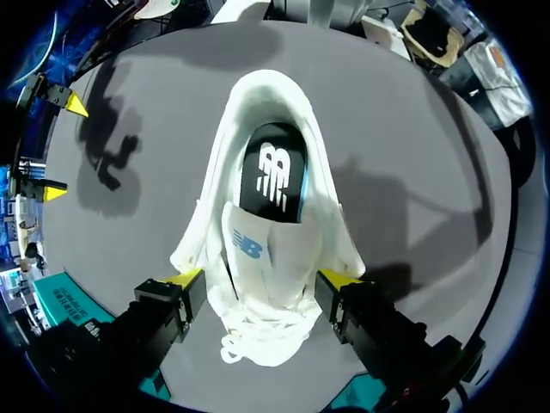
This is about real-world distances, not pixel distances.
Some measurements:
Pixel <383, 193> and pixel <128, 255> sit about 37.6 centimeters from each other.
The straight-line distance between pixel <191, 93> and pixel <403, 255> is 37.4 centimeters.
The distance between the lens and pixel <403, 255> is 19.4 centimeters.
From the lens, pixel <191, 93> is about 20.5 centimeters away.
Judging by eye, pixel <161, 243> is 21.1 centimeters from the camera.
